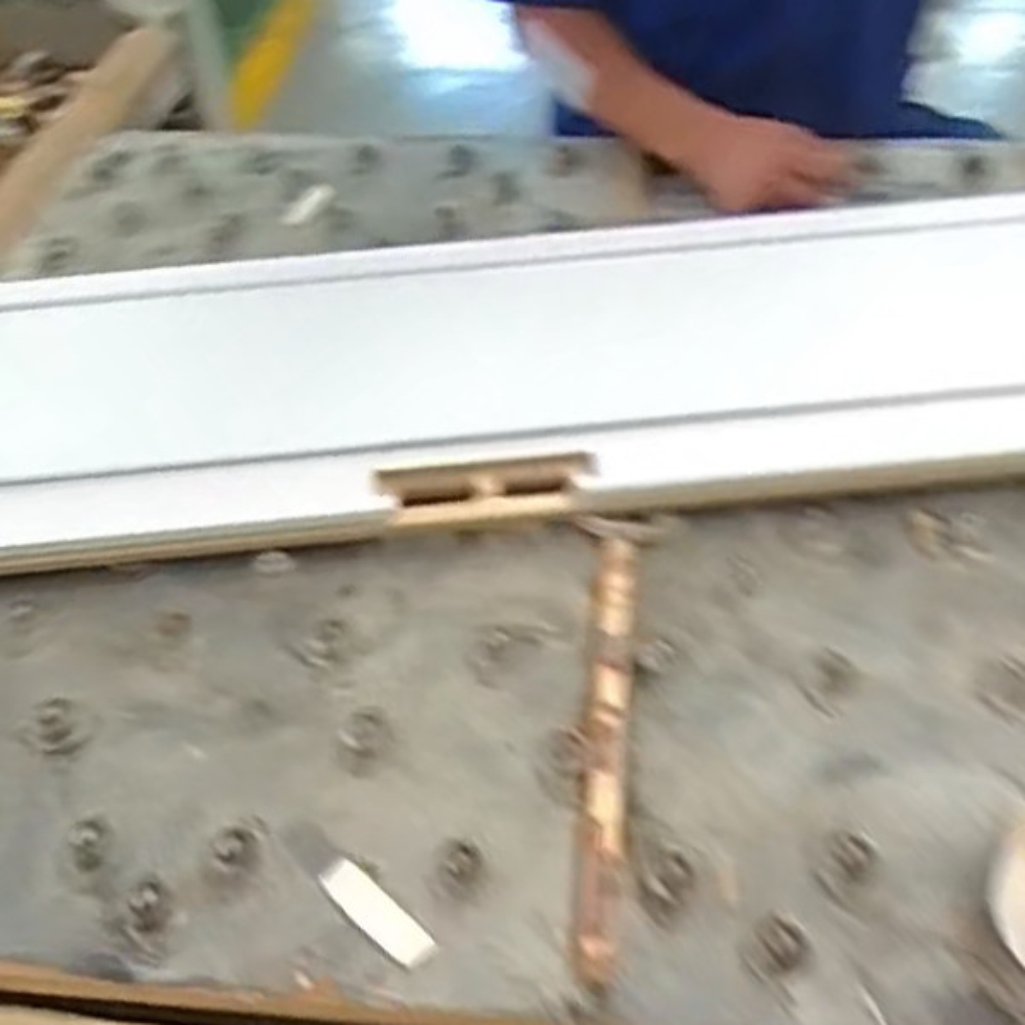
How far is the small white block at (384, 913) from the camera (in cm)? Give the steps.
Edge pixels: (327, 867), (424, 960)
Actual span ≈ 6.9 cm
Apparent span = √((424 − 327)² + (960 − 867)²) = 134 px
Focal length ≈ 1090 px
Distance from the camera = focal length × actual span ÷ apparent span = 1090 × 6.9 ÷ 134 = 56.1 cm
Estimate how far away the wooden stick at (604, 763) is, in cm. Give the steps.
Edge pixels: (619, 537), (593, 992)
Actual span ≈ 25.8 cm
Apparent span = √((619 − 593)² + (992 − 537)²) = 456 px
Distance from the camera = focal length × actual span ÷ apparent span = 1090 × 25.8 ÷ 456 = 61.7 cm
